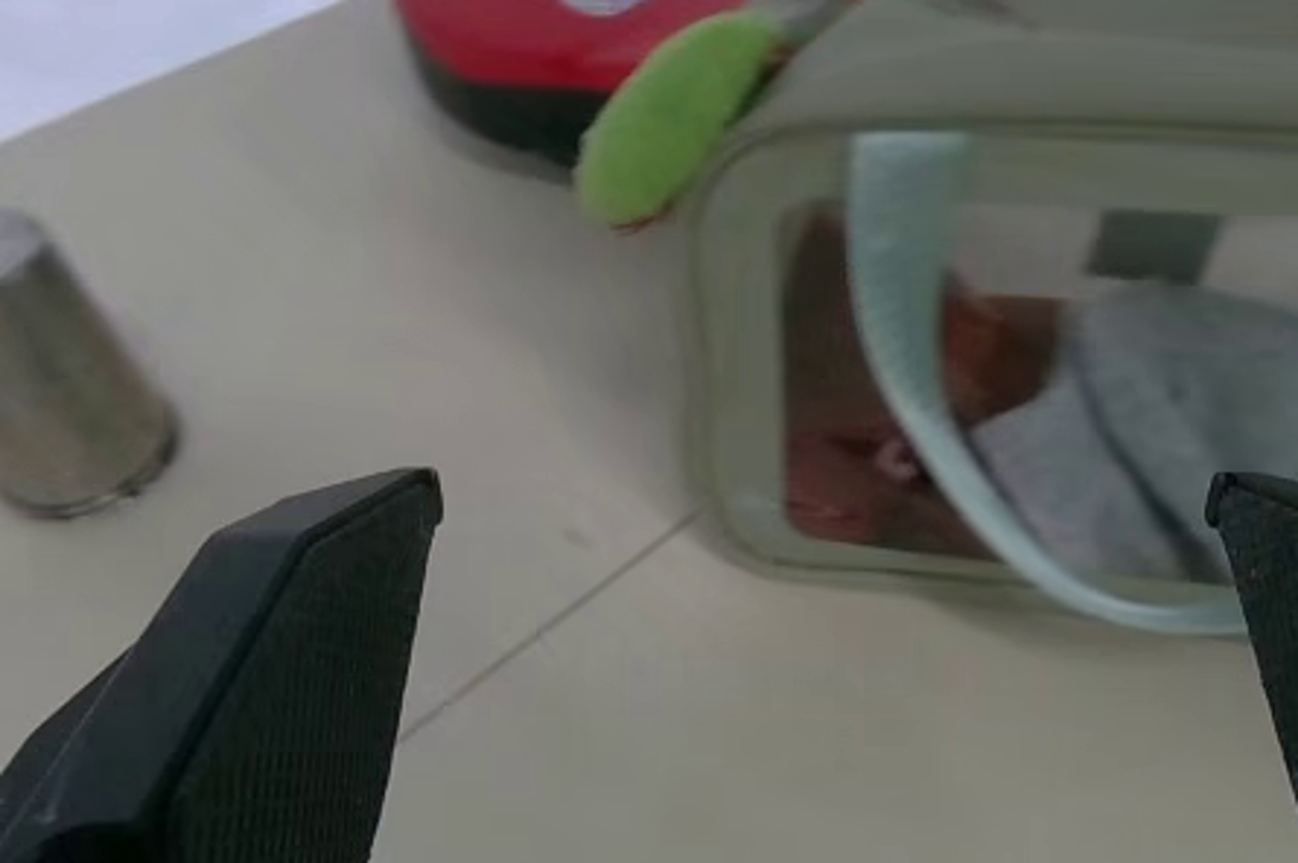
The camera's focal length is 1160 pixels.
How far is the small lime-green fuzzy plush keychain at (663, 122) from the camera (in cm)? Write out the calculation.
Real size ≈ 5.7 cm
Edges: (594, 213), (750, 9)
Size in pixels = √((750 - 594)² + (213 - 9)²) = 257 px
Distance = focal length × real size / size in pixels = 1160 × 5.7 / 257 = 25.7 cm
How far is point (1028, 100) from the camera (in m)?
0.24
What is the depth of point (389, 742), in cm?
8.8
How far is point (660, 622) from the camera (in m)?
0.34
